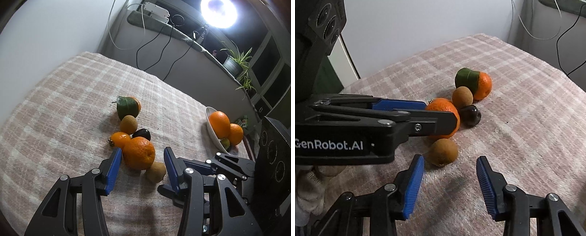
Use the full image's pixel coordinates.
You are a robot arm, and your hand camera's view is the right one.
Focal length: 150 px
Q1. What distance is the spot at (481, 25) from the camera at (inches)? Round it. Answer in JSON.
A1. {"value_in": 15}

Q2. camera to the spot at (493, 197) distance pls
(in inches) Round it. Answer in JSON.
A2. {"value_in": 3}

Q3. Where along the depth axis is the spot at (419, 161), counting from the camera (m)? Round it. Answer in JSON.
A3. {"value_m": 0.11}

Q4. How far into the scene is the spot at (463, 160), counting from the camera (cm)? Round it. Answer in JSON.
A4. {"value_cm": 14}

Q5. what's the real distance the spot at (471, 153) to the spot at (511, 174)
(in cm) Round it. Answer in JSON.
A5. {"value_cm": 5}

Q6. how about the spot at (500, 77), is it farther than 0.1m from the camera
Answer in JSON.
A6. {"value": true}

